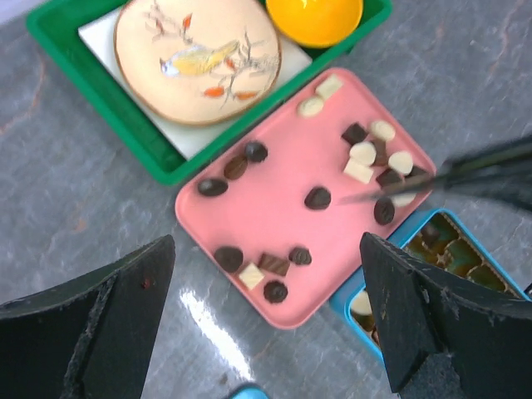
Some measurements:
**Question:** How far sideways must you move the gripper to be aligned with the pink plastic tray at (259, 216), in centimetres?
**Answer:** 1.2 cm left

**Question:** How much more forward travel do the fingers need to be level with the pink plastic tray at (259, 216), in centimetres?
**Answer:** About 16.8 cm

